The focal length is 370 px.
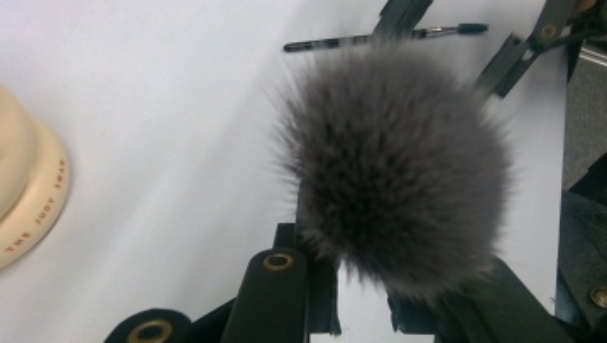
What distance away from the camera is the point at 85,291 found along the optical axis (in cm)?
19.9

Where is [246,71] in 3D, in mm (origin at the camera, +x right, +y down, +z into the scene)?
(-41, -71, 267)

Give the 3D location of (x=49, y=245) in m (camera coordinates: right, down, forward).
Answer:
(-0.140, 0.041, 0.209)

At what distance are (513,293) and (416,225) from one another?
0.02 m

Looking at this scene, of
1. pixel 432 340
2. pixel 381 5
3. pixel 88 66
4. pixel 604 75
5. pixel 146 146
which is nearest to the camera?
pixel 432 340

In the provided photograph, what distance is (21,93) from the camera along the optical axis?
0.820 feet

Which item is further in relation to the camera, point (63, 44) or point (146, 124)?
point (63, 44)

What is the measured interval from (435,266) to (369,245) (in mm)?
12

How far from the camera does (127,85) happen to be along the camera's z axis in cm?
25.6

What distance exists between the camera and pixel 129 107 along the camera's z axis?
24.9 centimetres

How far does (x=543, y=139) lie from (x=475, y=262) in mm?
245

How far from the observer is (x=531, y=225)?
228 mm

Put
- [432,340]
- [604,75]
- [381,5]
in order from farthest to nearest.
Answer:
1. [604,75]
2. [381,5]
3. [432,340]

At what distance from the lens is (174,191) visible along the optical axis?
226 mm

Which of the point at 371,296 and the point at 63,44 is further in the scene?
the point at 63,44

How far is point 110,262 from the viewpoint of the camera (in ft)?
0.68

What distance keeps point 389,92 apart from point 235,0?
26.8 cm

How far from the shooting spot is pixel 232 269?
20.8 centimetres

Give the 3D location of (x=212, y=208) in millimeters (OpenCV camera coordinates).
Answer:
(-54, 22, 222)

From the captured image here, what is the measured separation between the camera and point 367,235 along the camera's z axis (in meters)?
0.07

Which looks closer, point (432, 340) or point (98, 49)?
point (432, 340)

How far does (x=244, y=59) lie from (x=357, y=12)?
0.335 ft
